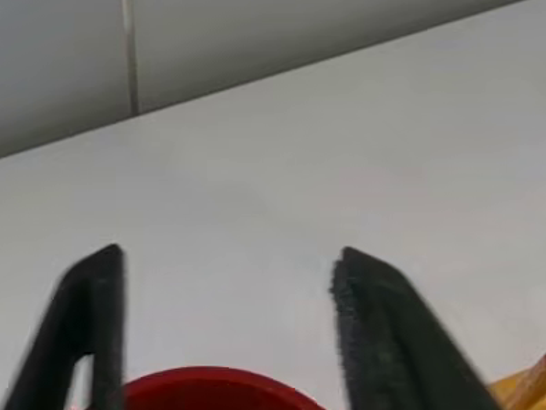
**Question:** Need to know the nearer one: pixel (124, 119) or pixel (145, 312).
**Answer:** Pixel (145, 312).

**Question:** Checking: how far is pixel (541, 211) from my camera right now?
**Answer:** 35.5 cm.

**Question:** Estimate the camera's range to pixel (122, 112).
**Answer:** 37.1 cm.

